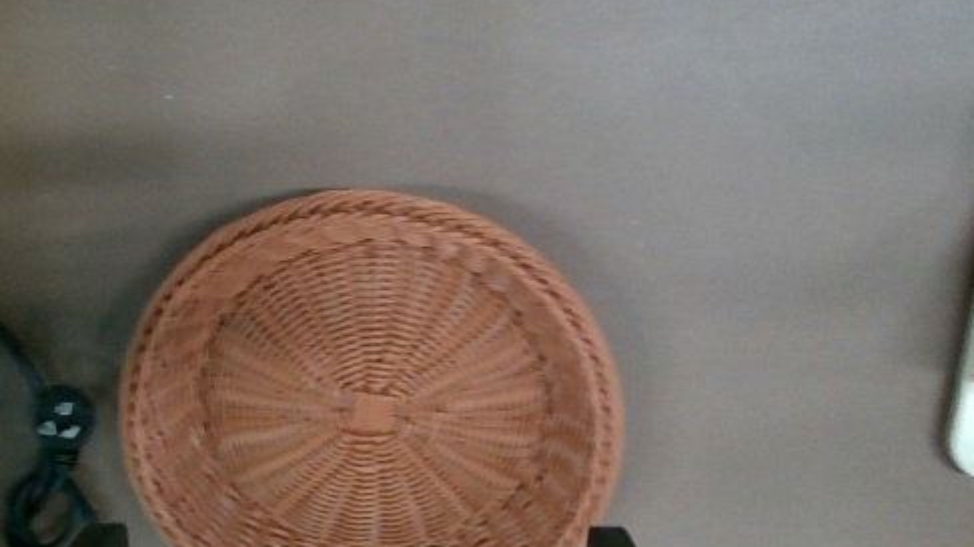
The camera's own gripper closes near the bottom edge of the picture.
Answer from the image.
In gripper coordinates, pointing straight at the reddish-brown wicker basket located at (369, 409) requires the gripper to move down.
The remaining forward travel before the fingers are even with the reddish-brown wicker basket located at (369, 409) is 32.1 centimetres.
